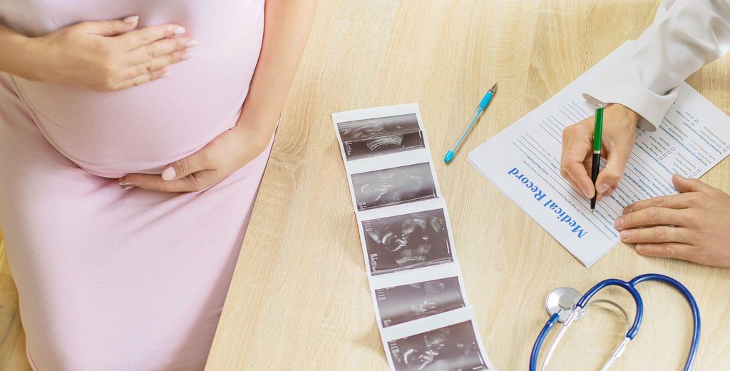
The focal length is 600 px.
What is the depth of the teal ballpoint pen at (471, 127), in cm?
110.4
